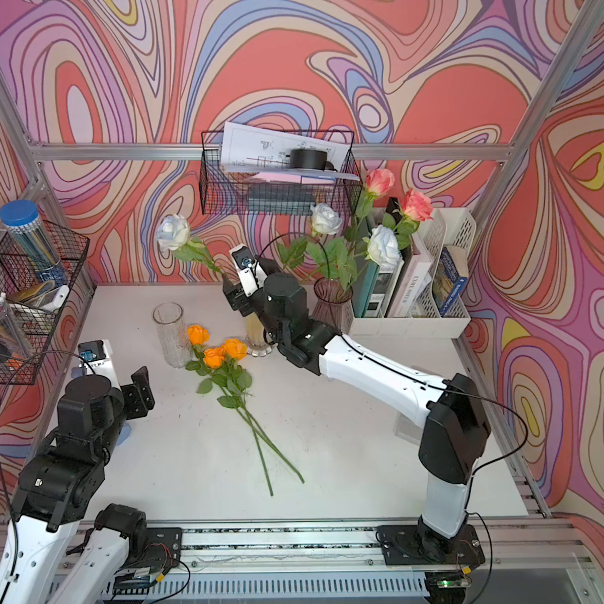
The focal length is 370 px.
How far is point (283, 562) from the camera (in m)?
0.74
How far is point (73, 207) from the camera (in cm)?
103.7
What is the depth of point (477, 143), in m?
0.92
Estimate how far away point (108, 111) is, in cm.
86.0
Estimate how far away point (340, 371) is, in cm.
57.5
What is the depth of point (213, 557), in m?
0.74
